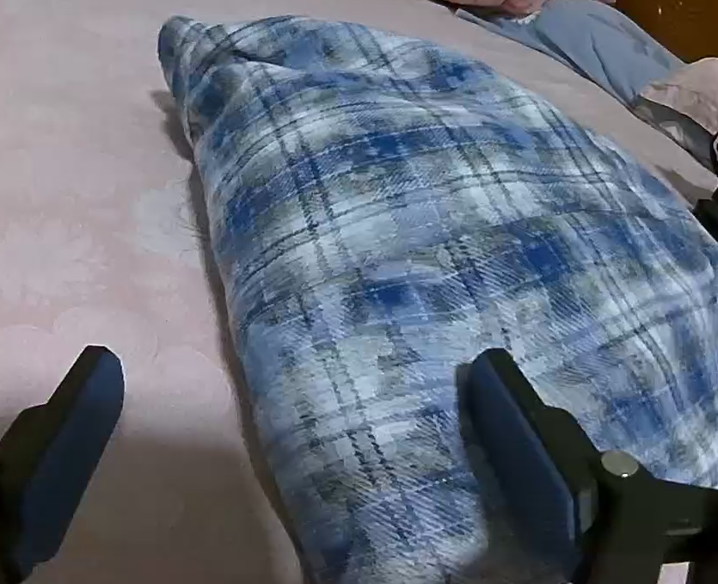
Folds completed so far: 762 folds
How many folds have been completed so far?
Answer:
762 folds
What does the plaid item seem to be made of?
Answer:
Soft woven fabric
Please report the distance between the lens and the plaid garment at column 432, row 292. In inches, please. Digits only.
Answer:
5.6
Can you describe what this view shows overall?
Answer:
A blue, white and grey plaid cloth item lies on a pale pink surface that looks like a bedsheet. Two dark gripper fingers reach in from the bottom of the view. Some other fabric, including a light blue piece, is in the upper right corner.
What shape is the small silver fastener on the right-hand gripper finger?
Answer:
It is round.
